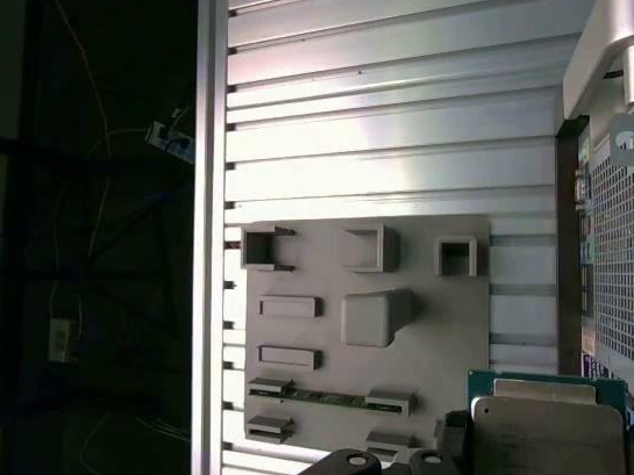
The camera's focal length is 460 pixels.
- What distance is the spot at pixel (461, 58) from the camera at, in cm?
- Roughly 32 cm.
- What distance is the spot at pixel (73, 381) from the camera at, in cm?
- Roughly 148 cm.
- What distance is the spot at pixel (126, 380) from the camera at, in cm?
- Roughly 142 cm.
- What distance is the spot at pixel (164, 270) from the camera at, in cm?
- Roughly 140 cm.
- What distance is the spot at pixel (271, 189) from the camera at, in cm?
- Roughly 36 cm.
- What distance is the spot at pixel (176, 179) from the camera at, in cm?
- Roughly 140 cm.
